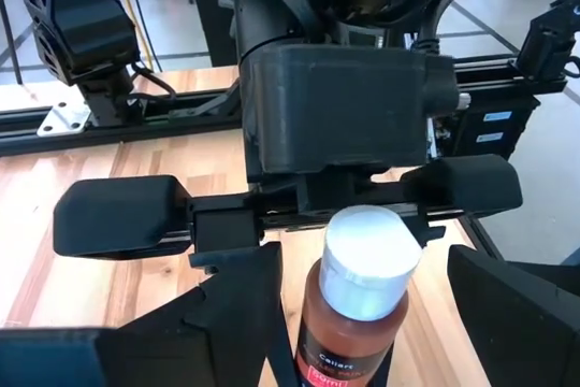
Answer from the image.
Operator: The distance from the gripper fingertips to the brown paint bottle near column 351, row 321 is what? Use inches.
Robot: Estimated at 0.8 in.
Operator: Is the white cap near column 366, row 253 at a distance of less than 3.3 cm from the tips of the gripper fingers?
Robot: Yep.
